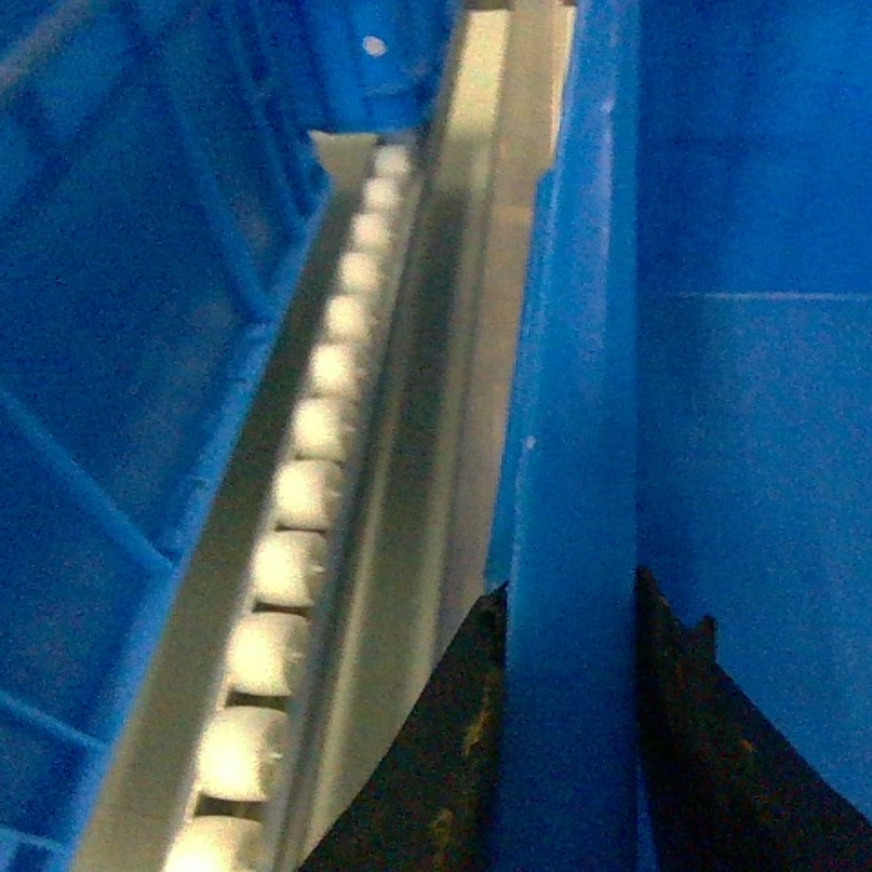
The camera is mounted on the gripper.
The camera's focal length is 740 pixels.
Please report the left/right offset of the blue crate at pixel [62, 413] from the gripper.
0.141 m to the left

Forward distance along the gripper's axis, fingertips to the blue crate at pixel [62, 413]?
0.121 m

